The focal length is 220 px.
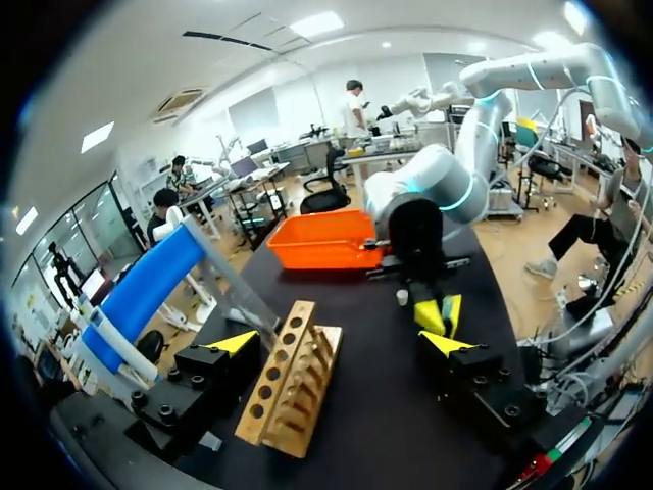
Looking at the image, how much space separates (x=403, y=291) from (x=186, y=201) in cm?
343.8

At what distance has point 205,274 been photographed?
15.08 inches

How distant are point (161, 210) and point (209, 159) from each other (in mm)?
1232

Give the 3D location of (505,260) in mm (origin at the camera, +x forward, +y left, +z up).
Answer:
(1322, -1317, -41)

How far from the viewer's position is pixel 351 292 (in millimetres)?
462

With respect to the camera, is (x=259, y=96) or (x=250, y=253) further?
(x=259, y=96)

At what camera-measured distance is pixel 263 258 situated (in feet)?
2.15

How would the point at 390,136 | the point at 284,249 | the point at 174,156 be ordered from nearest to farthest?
the point at 284,249
the point at 390,136
the point at 174,156

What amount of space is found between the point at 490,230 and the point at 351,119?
2.09 meters

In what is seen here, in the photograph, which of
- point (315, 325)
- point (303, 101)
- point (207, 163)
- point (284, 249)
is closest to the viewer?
point (315, 325)

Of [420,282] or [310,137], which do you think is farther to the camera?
[310,137]

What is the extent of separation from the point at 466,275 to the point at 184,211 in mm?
3794

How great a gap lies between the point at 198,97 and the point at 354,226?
14.655 feet

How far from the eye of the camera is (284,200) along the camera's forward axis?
2989mm

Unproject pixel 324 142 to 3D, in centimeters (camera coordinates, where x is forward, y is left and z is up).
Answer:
(360.7, 22.2, 208.5)

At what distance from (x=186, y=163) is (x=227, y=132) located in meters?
3.95

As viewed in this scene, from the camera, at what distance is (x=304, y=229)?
0.64 metres

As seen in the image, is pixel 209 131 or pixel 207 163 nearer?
pixel 207 163

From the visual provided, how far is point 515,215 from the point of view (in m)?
1.68

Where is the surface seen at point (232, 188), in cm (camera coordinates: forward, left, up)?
(177.1, 97.0, 62.2)

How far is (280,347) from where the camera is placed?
0.28 metres

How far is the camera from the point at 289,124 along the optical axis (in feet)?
15.10

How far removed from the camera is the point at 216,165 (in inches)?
90.20
